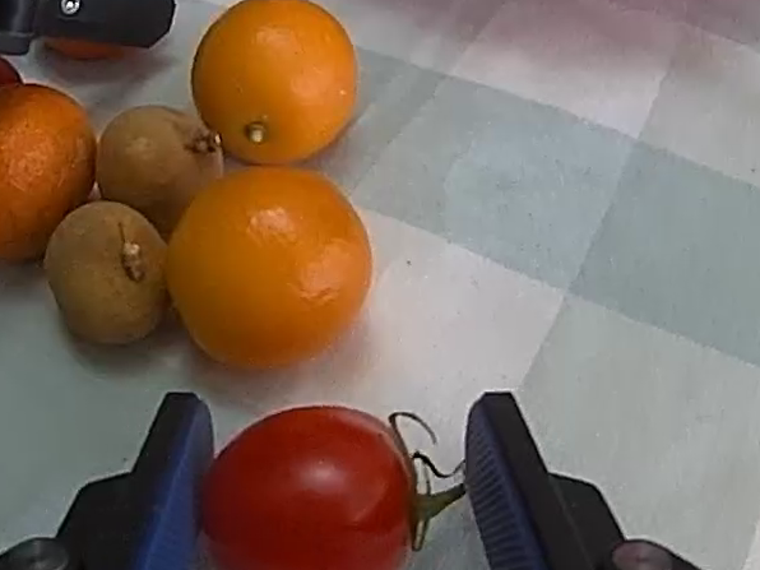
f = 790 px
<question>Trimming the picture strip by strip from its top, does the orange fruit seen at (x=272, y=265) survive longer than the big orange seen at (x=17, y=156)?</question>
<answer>yes</answer>
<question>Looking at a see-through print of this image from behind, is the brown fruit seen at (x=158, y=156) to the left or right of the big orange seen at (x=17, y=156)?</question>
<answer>left</answer>
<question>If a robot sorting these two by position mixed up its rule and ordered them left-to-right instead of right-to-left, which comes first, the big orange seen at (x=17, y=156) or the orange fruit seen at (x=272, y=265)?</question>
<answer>the big orange</answer>
